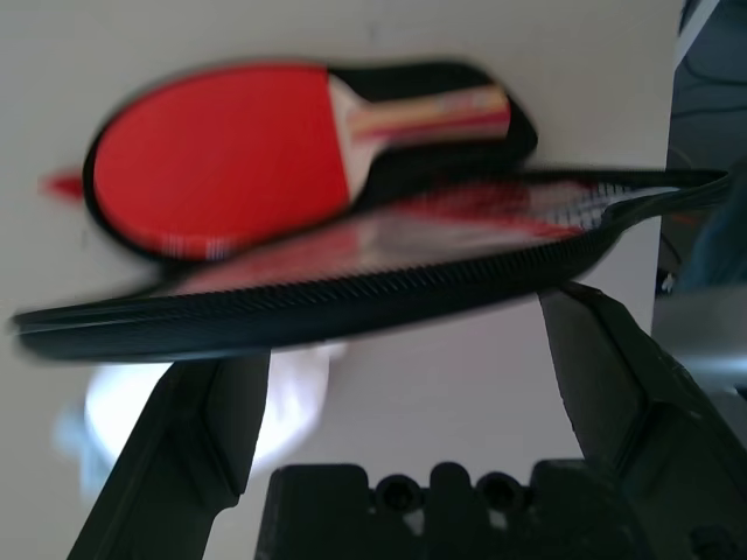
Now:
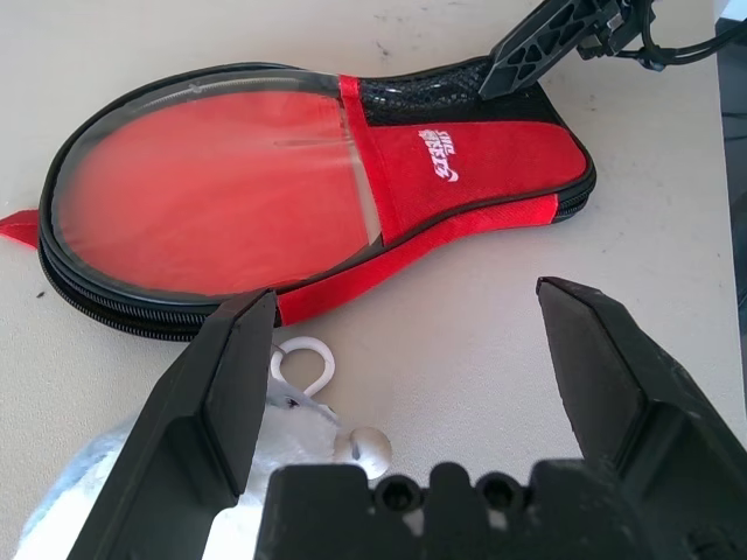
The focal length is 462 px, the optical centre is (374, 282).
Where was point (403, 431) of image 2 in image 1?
[379, 359]
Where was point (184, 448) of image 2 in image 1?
on the gripper
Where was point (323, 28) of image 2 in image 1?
[327, 17]
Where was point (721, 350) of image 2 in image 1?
[653, 300]
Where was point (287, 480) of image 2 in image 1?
on the gripper
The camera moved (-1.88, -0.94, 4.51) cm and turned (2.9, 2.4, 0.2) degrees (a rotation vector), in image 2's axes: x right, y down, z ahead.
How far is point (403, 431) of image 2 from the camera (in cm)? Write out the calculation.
In image 1: (379, 359)
Lens distortion: small
Corrected for the turn = (379, 359) rotated by (-2.9, -2.4, -0.2) degrees = (360, 383)
Parallax in y = 383 − 431 = -48 px
Pixels from centre = 383 − 282 = 101 px
Depth = (focal length × move down − pixels from centre × move ahead) / parallax = (462 × (-0.94) − 101 × 4.51) / (-48) = (-434.28 − 455.51) / (-48) = -889.79 / (-48) = 18.5 cm
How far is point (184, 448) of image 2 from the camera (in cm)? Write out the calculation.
In image 1: it moves with the camera, so can't triangulate
Depth by eye ≈ 7.5 cm
